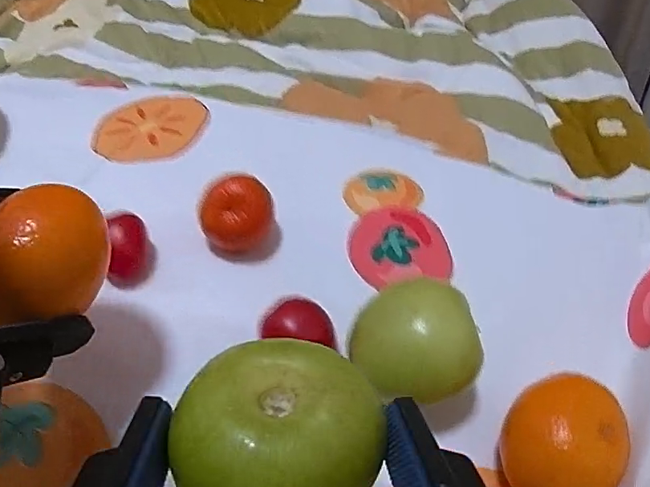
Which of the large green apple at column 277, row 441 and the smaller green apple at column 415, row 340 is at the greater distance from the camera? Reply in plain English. Measured from the camera, the farther of the large green apple at column 277, row 441 and the smaller green apple at column 415, row 340 is the smaller green apple.
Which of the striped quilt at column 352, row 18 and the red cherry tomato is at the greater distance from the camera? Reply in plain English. Measured from the camera, the farther of the striped quilt and the red cherry tomato is the striped quilt.
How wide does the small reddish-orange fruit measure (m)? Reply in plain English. A gripper closing on the small reddish-orange fruit needs an opening of about 0.038m.
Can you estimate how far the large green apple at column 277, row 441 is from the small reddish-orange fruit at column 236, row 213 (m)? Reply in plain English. The actual distance between the small reddish-orange fruit and the large green apple at column 277, row 441 is close to 0.159m.
